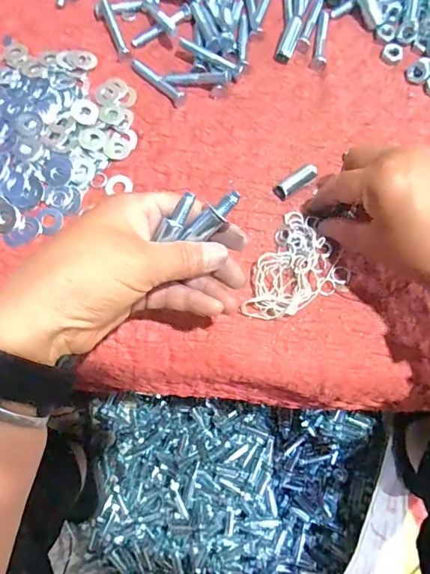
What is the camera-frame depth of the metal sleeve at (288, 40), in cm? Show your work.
Edges: (297, 16), (280, 62)
Actual span across the line of sight ≈ 4.2 cm
Span in the image = sqrt((297 - 280)^2 + (62 - 16)^2) = 49 px
Focal length ≈ 440 px
Distance = focal length * actual span / span in the image = 440 * 4.2 / 49 = 37.7 cm
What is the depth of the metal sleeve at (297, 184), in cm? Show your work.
Edges: (275, 195), (316, 167)
Actual span across the line of sight ≈ 3.9 cm
Span in the image = sqrt((316 - 275)^2 + (195 - 167)^2) = 50 px
Distance = focal length * actual span / span in the image = 440 * 3.9 / 50 = 34.3 cm
